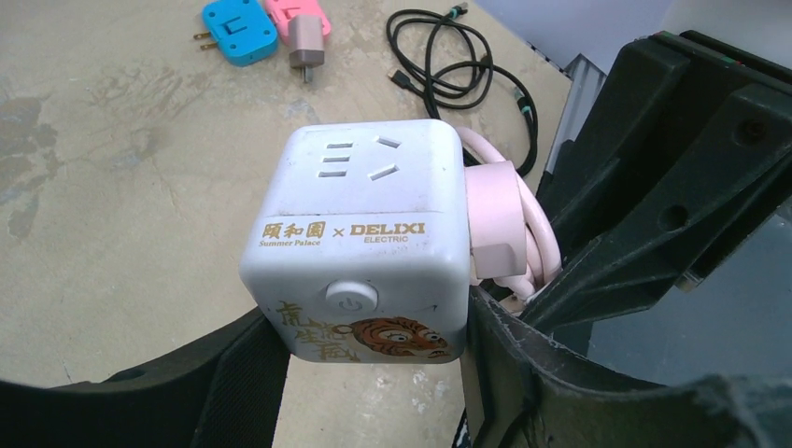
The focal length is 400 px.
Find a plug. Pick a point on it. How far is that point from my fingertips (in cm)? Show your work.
Where the fingertips would meet: at (380, 293), depth ≈ 14.8 cm
Plug: at (306, 56), depth ≈ 38.6 cm
Forward = object depth − fingertip depth = 38.6 − 14.8 = 23.8 cm
Right of the fingertips ≈ -8.4 cm
Down from the fingertips ≈ -19.0 cm
Straight-line distance = √(forward² + right² + down²) = √(23.8² + (-8.4)² + (-19.0)²) = 31.6 cm
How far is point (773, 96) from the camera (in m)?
0.117
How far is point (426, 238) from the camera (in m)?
0.090
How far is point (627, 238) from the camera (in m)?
0.144
